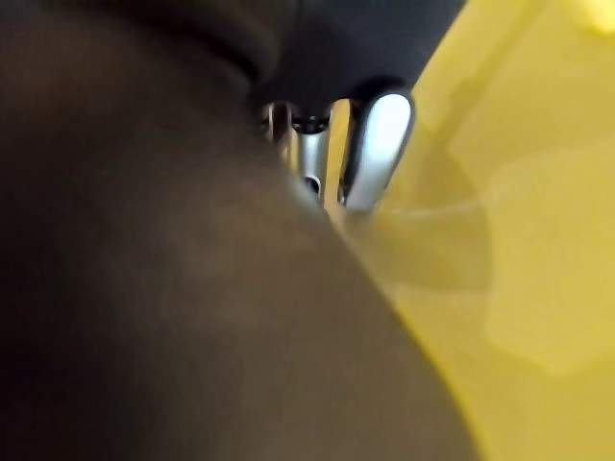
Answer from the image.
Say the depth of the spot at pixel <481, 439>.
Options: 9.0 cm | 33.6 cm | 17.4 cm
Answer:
9.0 cm
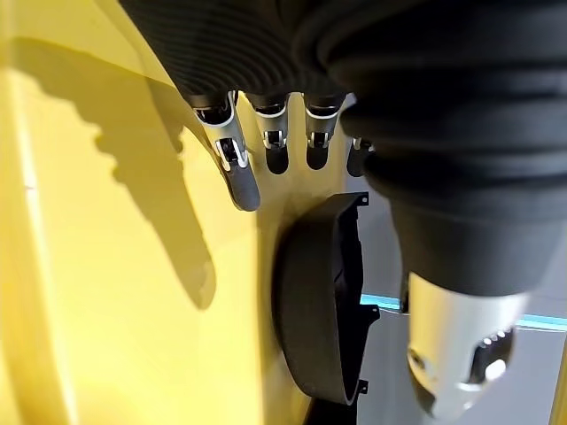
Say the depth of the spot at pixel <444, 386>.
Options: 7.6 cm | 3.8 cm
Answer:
7.6 cm
